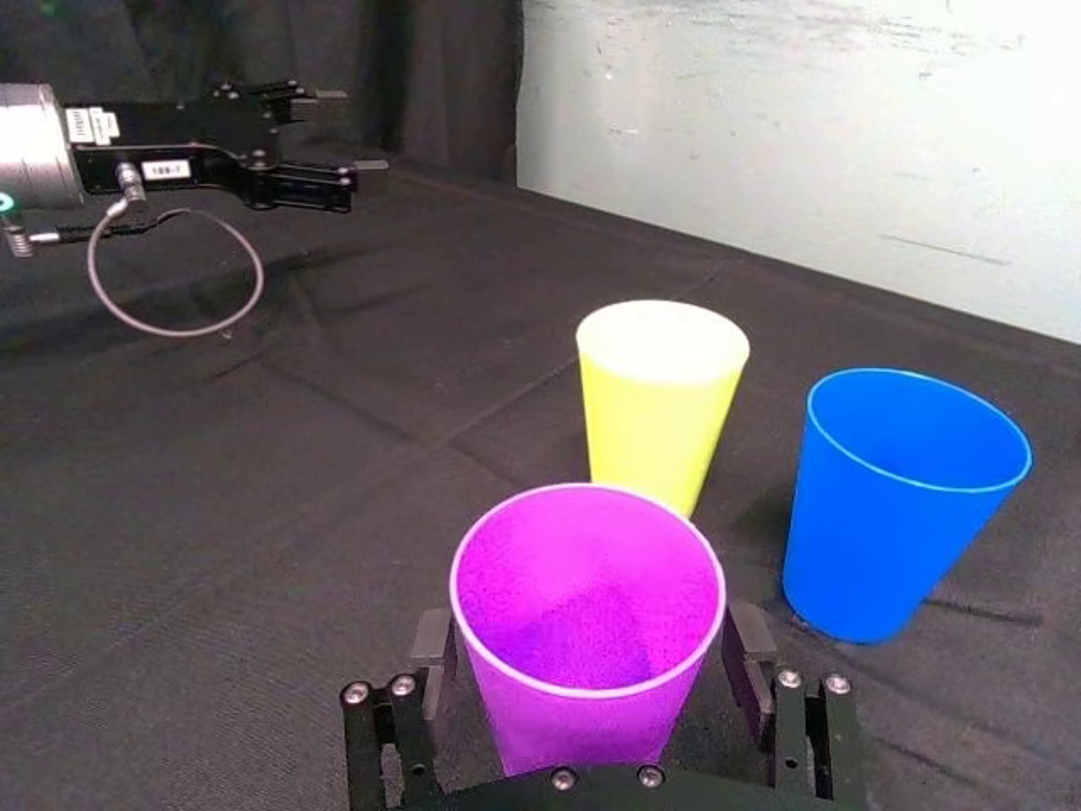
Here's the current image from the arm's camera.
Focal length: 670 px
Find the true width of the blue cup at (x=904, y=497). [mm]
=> 59 mm.
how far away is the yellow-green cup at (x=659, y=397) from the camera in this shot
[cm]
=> 22.5 cm.
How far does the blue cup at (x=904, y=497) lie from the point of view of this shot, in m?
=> 0.183 m.
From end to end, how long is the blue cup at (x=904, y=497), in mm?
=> 93 mm.
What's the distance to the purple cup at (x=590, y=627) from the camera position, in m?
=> 0.205 m.
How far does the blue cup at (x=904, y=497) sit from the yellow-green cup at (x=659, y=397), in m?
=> 0.079 m.
